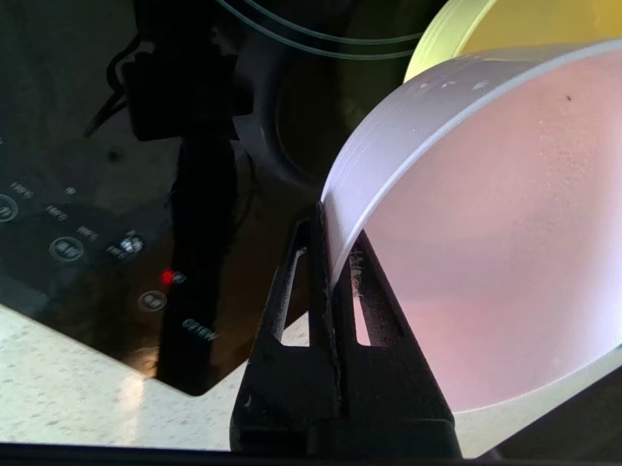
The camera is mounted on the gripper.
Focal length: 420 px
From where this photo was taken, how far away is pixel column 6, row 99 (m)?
Maybe 0.143m.
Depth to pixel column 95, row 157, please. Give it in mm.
Close to 163mm.
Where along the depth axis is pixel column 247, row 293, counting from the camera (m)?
Looks like 0.220m.
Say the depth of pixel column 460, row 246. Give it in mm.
Roughly 174mm from the viewpoint.
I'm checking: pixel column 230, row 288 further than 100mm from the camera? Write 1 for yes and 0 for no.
1
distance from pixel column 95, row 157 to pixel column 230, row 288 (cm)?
Straight line: 9.1cm.
